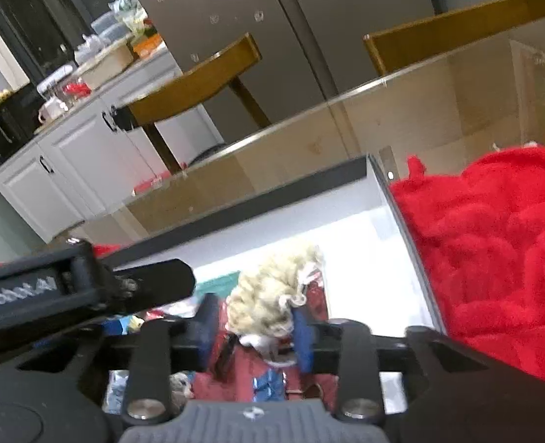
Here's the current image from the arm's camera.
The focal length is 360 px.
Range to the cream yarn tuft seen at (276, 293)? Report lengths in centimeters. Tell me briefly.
Around 17.8 centimetres.
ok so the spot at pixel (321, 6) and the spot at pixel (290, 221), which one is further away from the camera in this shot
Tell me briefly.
The more distant is the spot at pixel (321, 6).
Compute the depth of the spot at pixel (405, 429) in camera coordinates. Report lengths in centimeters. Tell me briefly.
5.0 centimetres from the camera.
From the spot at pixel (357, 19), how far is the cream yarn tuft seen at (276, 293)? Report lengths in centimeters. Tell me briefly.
Roughly 118.7 centimetres in a straight line.
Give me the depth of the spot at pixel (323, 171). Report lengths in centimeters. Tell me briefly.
The depth is 21.3 centimetres.
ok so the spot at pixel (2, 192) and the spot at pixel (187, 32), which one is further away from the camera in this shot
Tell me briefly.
My answer is the spot at pixel (2, 192).
